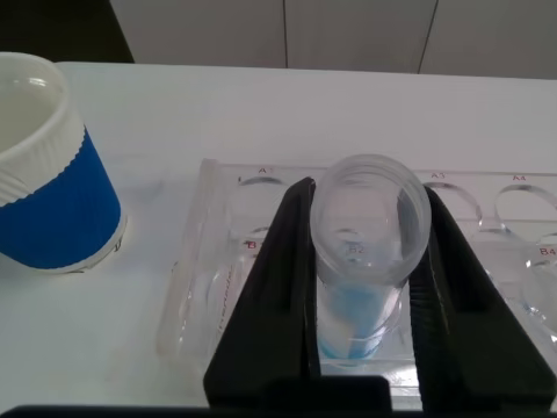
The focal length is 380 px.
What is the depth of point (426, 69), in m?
1.083
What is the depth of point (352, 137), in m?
0.264
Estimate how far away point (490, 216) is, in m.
0.229
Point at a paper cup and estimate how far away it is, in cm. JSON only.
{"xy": [37, 201], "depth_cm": 15.0}
